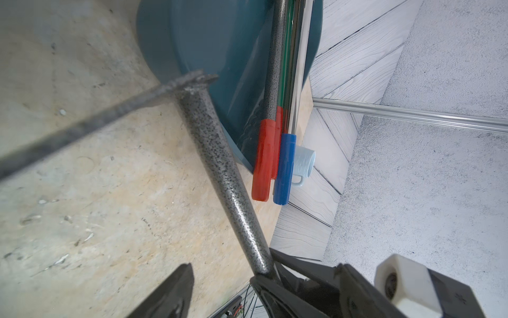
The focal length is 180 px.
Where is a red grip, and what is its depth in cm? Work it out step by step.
Location: (262, 178)
Edge pixels: (259, 200), (269, 119)
Size in pixels = sqrt((269 - 259)^2 + (200 - 119)^2) = 82 px
Actual size ≈ 10.7 cm
Depth = focal length * actual size / size in pixels = 180 * 10.7 / 82 = 23.5 cm
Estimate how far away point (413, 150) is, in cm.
63.6
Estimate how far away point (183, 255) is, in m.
0.285
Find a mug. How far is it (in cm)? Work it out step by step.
Location: (304, 155)
Edge pixels: (300, 186), (306, 148)
Size in pixels = sqrt((306 - 300)^2 + (186 - 148)^2) = 38 px
Actual size ≈ 12.0 cm
Depth = focal length * actual size / size in pixels = 180 * 12.0 / 38 = 56.8 cm
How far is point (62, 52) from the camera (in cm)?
12.2
